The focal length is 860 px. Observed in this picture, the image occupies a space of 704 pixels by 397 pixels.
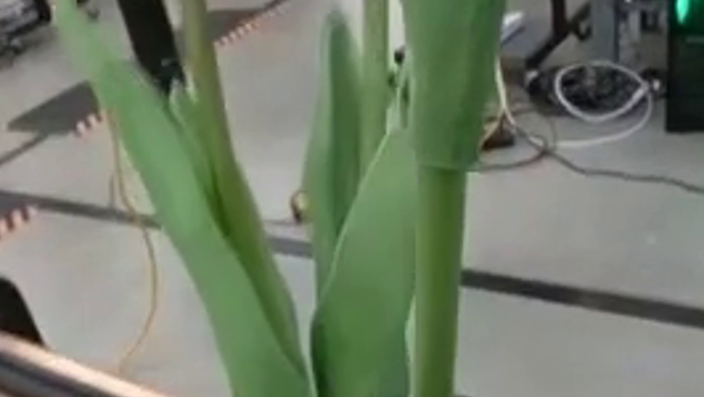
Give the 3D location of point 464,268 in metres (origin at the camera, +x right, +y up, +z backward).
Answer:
(0.280, -0.179, -2.141)

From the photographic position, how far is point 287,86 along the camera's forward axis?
11.316 ft

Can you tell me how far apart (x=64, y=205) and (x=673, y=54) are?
195.9 centimetres

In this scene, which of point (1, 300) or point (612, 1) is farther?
point (612, 1)

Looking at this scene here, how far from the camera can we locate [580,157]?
256.0 cm

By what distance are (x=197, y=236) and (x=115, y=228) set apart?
2597mm

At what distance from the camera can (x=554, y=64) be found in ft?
9.692

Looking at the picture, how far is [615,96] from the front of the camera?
282.5cm

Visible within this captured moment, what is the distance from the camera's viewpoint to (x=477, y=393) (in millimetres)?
1725

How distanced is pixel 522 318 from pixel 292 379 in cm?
185.4

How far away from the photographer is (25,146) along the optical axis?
11.079 ft

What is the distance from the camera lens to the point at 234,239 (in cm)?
13.7

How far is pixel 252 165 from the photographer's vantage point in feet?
9.392

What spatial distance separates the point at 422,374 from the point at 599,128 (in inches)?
107.18

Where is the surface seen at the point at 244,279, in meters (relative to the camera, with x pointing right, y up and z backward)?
(-0.017, -0.013, -0.131)

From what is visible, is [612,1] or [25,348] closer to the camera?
[25,348]

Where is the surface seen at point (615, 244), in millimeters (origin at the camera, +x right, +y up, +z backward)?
(650, -119, -2125)

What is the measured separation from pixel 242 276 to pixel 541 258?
2.062 m

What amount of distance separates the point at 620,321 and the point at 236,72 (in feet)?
7.425

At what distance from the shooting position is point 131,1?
103.92 inches
